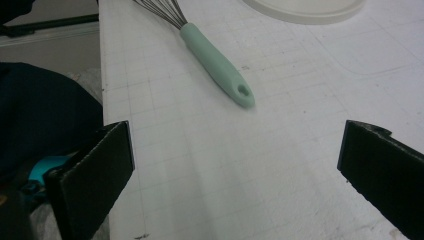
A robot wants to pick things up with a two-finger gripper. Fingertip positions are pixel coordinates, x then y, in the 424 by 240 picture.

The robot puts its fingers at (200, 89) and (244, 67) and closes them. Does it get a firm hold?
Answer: Yes

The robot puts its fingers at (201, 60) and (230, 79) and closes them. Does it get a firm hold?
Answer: No

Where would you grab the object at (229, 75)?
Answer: [[191, 70], [235, 63]]

